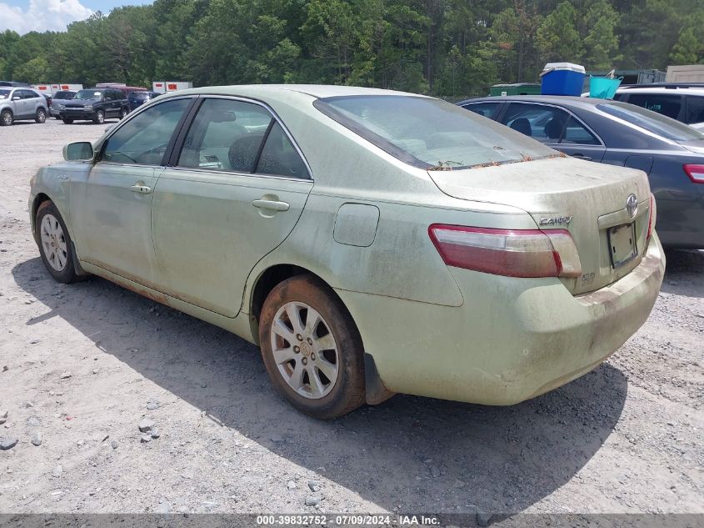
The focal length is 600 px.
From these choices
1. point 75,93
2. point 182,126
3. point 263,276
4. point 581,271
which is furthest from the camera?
point 75,93

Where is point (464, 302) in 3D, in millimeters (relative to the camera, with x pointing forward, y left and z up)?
(2396, -449, -153)

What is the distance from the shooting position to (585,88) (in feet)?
63.4

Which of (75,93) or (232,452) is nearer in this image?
(232,452)

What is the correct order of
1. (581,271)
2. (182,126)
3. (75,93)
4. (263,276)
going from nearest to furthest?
(581,271) < (263,276) < (182,126) < (75,93)

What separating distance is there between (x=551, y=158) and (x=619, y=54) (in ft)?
161

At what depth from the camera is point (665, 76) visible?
27.2 meters

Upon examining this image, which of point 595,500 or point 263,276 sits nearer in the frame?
point 595,500

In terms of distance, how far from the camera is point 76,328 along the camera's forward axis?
14.1ft

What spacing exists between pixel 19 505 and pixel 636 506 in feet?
8.44

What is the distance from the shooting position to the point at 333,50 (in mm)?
56844

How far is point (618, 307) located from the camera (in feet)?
8.86

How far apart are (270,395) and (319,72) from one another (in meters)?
57.4

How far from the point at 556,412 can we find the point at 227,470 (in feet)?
5.69

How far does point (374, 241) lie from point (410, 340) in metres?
0.45

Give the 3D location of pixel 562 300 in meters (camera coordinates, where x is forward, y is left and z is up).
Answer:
(2.43, -0.85, -0.15)

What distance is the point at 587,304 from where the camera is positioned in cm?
255

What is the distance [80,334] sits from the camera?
165 inches

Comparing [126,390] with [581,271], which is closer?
[581,271]

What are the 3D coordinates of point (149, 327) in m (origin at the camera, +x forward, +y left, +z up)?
(4.34, 1.46, -0.46)

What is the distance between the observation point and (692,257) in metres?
6.19

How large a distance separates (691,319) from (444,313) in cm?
301

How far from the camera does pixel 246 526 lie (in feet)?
7.81
